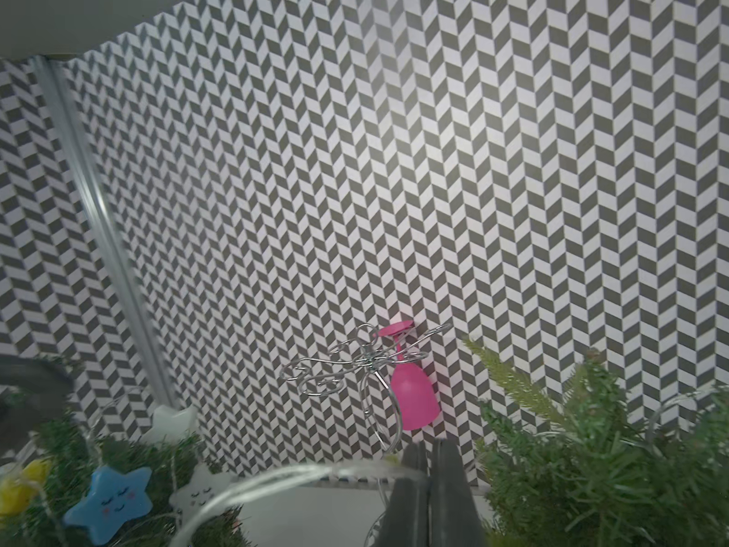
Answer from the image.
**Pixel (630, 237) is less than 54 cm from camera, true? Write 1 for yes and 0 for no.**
1

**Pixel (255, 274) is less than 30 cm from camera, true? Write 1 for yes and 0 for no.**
0

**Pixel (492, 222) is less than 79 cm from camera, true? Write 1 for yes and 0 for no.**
1

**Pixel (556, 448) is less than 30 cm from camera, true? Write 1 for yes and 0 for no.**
1

